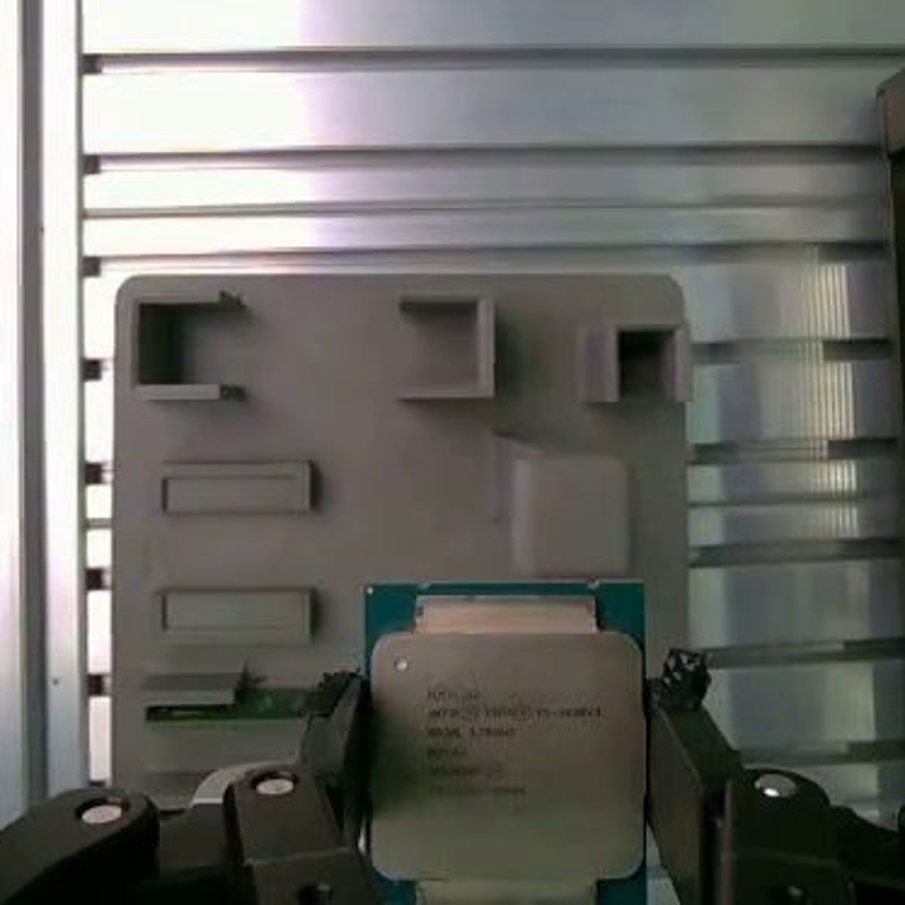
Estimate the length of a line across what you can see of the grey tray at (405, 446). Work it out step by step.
Physical size ≈ 21.8 cm
Edges: (112, 533), (686, 533)
Apparent size = 686 - 112 = 574 px
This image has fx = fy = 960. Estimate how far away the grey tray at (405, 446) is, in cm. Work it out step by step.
Distance from the camera = focal length × physical size / apparent size = 960 × 21.8 / 574 = 36.5 cm
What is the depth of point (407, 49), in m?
0.380
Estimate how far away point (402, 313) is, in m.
0.367
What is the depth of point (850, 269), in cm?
38.4
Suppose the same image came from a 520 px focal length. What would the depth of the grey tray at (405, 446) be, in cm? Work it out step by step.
Distance from the camera = focal length × physical size / apparent size = 520 × 21.8 / 574 = 19.7 cm
